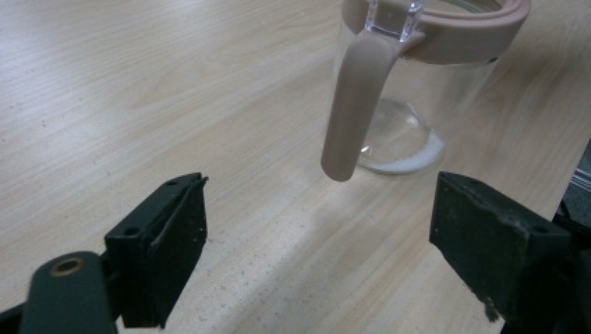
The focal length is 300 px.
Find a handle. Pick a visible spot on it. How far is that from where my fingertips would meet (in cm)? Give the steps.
Where the fingertips would meet: pixel (321, 187), depth ≈ 11.4 cm
Handle: pixel (374, 50), depth ≈ 10.7 cm
Ahead = object depth − fingertip depth = 10.7 − 11.4 = -0.7 cm
Right of the fingertips ≈ 1.8 cm
Down from the fingertips ≈ -4.9 cm
Distance = √(ahead² + right² + down²) = √((-0.7)² + 1.8² + (-4.9)²) = 5.3 cm
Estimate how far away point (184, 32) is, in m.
0.282
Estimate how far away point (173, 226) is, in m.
0.073
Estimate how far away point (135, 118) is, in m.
0.204
